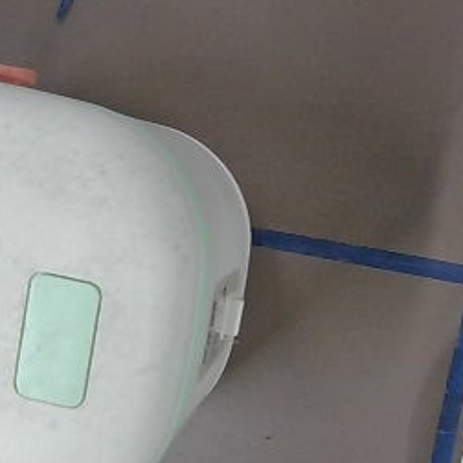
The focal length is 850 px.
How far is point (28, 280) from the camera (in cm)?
29.7
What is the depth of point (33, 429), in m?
0.30
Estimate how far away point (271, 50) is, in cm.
45.7
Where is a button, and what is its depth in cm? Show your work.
Position in the image: (57, 340)
Endpoints: (47, 402), (67, 277)
Size in pixels = √((67 − 47)² + (402 − 277)²) = 127 px
True size ≈ 4.5 cm
Depth = focal length × true size / size in pixels = 850 × 4.5 / 127 = 30.1 cm
